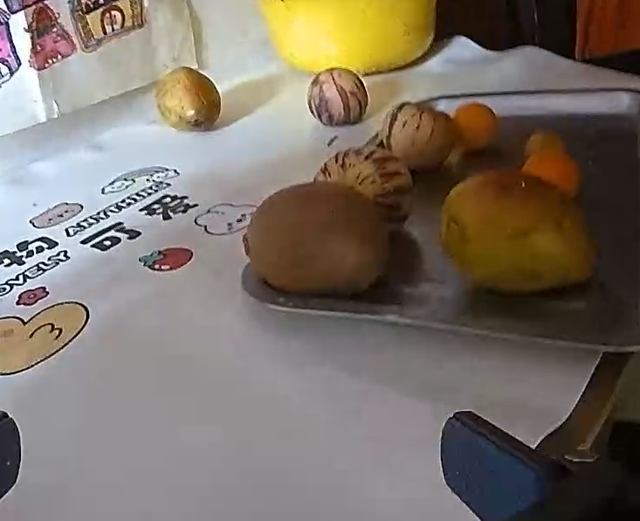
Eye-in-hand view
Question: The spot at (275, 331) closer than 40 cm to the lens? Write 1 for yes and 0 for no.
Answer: 1

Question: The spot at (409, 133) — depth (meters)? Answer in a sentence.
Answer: The spot at (409, 133) is at a depth of 0.393 m.

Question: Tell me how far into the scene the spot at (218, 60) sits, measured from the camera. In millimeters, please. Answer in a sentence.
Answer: Measured from the camera, the spot at (218, 60) is 670 mm away.

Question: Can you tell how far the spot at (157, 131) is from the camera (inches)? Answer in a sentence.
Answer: The distance from the camera to the spot at (157, 131) is 22.0 in.

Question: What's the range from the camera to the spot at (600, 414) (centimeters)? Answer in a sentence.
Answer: From where the picture was taken, the spot at (600, 414) is about 22.6 cm away.

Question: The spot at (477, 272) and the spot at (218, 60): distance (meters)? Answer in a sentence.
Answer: Between the spot at (477, 272) and the spot at (218, 60), the distance is 0.487 m.

